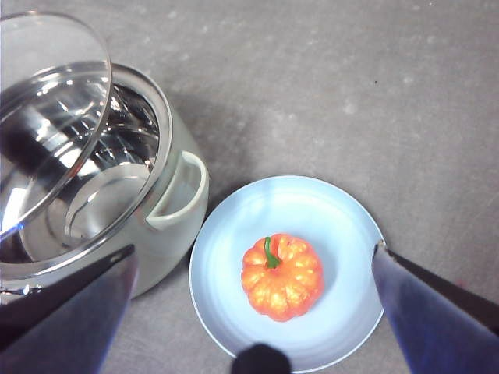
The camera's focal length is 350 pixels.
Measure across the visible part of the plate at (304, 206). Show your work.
Actual span ≈ 18.1 cm
Opposite edges: (286, 176), (286, 354)
Span in pixels = 354 − 176 = 178 px
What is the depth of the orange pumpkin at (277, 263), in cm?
30.5
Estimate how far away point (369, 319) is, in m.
0.32
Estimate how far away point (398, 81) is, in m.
0.47
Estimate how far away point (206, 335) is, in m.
0.35
